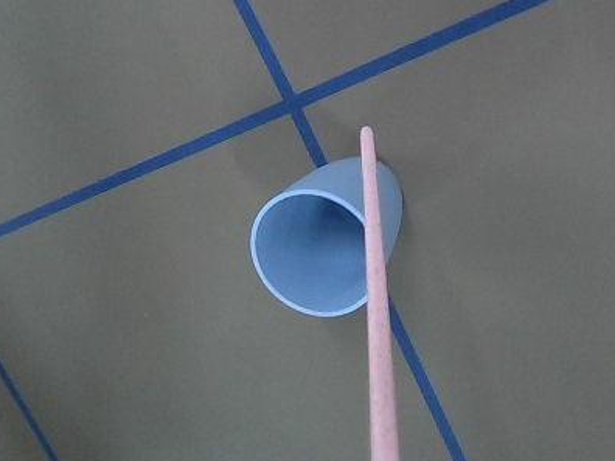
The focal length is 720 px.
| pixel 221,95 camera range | 50.9 centimetres |
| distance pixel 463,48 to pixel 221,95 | 17.5 centimetres |
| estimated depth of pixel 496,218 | 47.2 centimetres |
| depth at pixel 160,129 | 53.9 centimetres |
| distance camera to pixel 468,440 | 55.0 centimetres |
